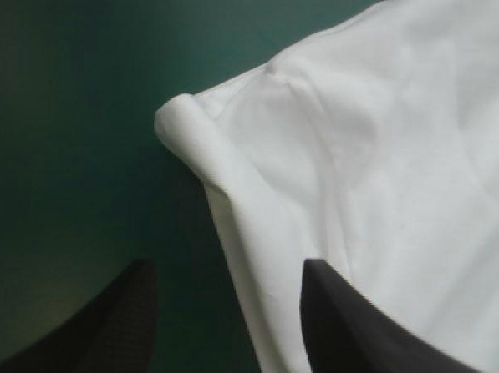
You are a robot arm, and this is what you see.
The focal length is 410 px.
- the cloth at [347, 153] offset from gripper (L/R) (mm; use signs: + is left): -65
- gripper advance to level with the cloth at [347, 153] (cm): 11.8
